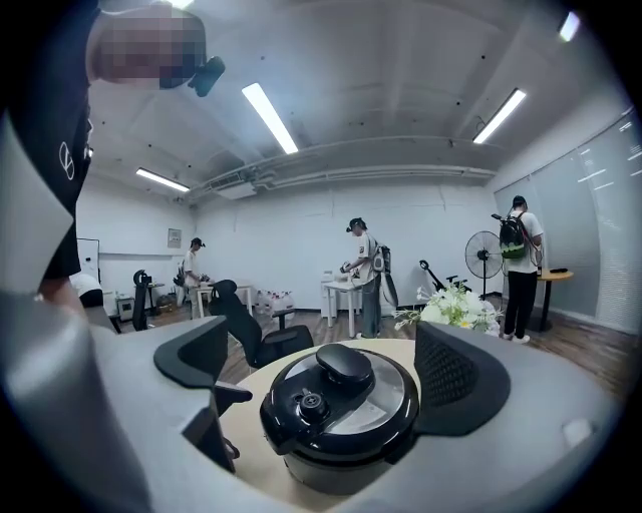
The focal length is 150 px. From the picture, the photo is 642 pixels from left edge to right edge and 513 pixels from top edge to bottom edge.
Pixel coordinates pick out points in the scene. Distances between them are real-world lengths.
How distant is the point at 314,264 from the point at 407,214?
2.27 m

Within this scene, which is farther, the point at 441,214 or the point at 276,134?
the point at 441,214

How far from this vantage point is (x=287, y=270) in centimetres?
333.6

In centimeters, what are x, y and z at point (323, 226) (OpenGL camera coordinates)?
(7.6, 52.6, -325.3)

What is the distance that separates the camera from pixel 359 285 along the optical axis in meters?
2.17

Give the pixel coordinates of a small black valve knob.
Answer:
(303,405)

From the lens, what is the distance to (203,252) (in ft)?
13.27

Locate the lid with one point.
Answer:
[387, 396]

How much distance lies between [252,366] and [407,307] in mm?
2949

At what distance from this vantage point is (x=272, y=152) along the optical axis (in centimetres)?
299.2

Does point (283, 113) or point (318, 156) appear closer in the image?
point (283, 113)

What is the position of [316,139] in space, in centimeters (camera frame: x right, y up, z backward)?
(-7.6, 241.7, -284.7)

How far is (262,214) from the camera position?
3.62 meters

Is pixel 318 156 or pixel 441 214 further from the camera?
pixel 318 156

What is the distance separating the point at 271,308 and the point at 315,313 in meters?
0.94

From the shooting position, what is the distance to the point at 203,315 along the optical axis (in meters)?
2.26

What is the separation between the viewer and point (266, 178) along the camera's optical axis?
115.37 inches

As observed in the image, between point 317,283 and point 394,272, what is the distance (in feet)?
5.33

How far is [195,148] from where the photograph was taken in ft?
7.43
